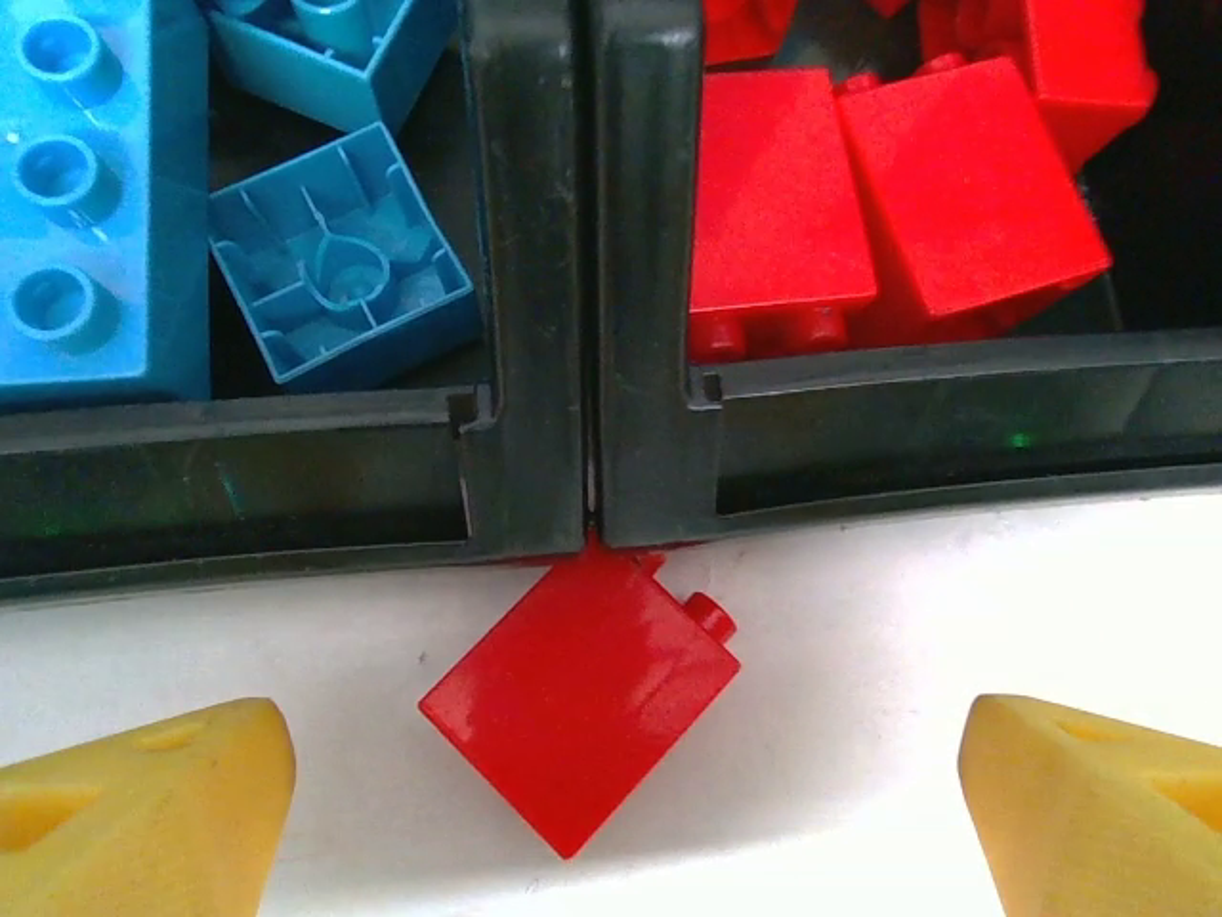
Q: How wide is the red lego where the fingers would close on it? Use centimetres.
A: 3.8 cm
